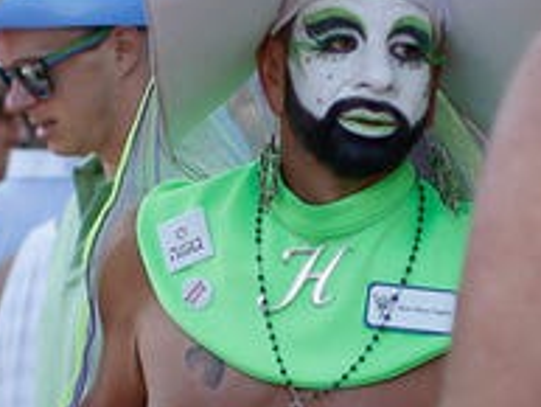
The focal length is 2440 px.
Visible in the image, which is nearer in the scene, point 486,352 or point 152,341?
point 486,352

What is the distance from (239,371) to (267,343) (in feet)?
0.18

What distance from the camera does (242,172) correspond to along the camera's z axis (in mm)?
3554

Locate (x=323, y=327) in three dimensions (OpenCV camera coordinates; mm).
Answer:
(72, 168, 3321)

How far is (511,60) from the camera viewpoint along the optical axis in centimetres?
353

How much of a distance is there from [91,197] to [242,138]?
0.71 meters

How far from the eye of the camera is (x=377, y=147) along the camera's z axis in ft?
11.0

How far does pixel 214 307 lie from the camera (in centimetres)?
339

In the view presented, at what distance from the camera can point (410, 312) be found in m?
3.30

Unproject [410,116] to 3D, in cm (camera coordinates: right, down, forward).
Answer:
(19, -12, 339)

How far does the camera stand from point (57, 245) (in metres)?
4.60

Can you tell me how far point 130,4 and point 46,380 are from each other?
0.73m

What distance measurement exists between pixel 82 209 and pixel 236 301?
1.18 meters

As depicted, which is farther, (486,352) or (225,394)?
(225,394)

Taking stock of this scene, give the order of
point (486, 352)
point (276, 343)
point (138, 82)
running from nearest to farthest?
point (486, 352) → point (276, 343) → point (138, 82)

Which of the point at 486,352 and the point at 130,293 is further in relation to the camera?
the point at 130,293

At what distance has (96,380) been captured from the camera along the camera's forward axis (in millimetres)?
3609

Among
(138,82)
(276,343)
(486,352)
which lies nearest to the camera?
(486,352)

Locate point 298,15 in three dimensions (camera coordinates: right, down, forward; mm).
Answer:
(40, -269, 3500)

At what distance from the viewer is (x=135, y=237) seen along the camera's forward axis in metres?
3.55

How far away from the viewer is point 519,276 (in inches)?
92.2

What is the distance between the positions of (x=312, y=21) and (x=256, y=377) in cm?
52

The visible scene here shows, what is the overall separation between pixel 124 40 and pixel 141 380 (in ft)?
3.43
